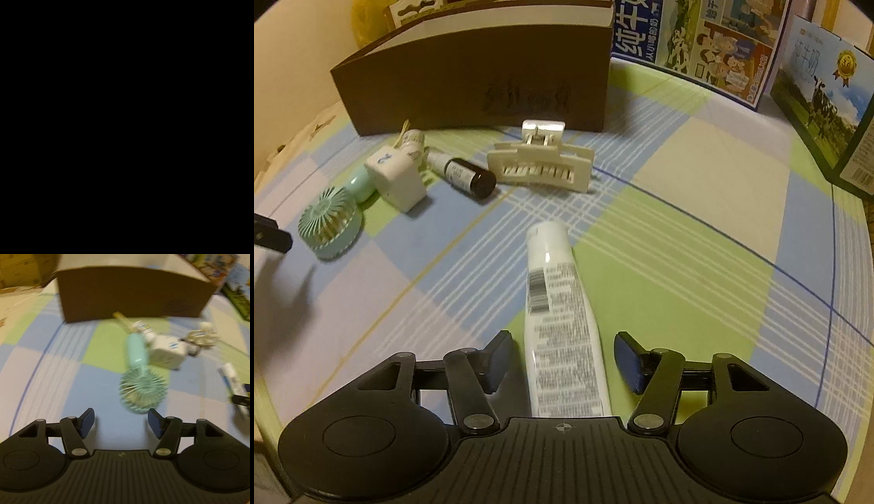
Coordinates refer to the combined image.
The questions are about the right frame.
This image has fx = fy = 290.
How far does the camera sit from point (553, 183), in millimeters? It's 230 mm away.
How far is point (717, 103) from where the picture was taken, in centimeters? Depth: 33.6 cm.
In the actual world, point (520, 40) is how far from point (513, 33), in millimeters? roughly 11 mm
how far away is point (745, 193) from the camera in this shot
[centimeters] Estimated at 23.8 cm.
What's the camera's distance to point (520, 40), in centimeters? It's about 19.7 cm away.
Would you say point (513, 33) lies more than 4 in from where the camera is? Yes
